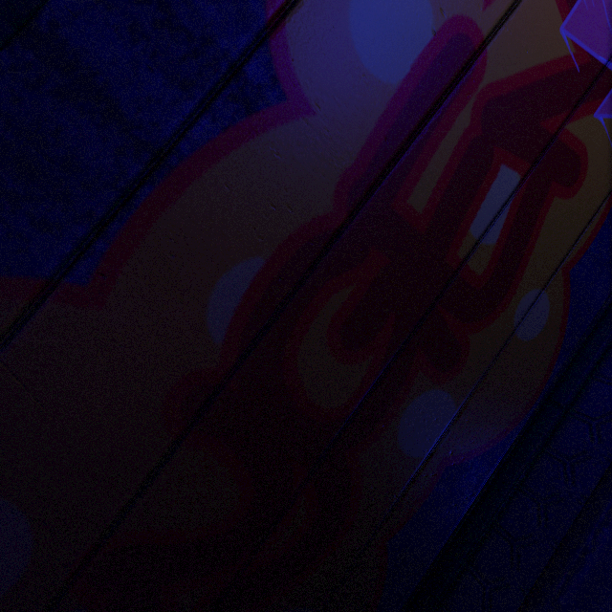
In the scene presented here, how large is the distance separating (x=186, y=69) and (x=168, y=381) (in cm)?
141

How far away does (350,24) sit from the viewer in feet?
4.97

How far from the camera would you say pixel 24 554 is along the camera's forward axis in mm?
1438

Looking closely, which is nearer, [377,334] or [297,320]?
[297,320]

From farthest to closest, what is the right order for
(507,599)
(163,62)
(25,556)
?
(507,599) > (25,556) > (163,62)

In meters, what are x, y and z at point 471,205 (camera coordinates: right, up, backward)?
(1.11, 0.68, -2.05)

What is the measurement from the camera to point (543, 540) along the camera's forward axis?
2.42 metres

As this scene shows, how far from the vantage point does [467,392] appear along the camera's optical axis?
2430 millimetres

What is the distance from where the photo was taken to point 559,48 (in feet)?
6.79

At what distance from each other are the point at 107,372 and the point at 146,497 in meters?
0.73

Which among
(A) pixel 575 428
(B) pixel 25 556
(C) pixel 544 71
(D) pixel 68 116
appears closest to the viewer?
(D) pixel 68 116

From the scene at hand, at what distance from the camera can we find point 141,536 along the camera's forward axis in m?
1.64

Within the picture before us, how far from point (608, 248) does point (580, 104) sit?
1.31m

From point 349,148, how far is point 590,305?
2.83 metres

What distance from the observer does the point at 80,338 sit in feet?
4.42

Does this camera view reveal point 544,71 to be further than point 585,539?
No

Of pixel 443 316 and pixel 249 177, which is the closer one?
pixel 249 177

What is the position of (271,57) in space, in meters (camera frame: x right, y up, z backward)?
(-0.16, 1.14, -1.41)

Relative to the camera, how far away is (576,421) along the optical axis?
8.89 ft

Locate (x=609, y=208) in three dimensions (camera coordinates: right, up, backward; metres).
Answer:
(2.64, 0.84, -2.66)

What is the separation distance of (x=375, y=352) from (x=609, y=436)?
87.7 inches

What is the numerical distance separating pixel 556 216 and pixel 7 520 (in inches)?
152

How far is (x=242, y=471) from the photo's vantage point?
180 centimetres
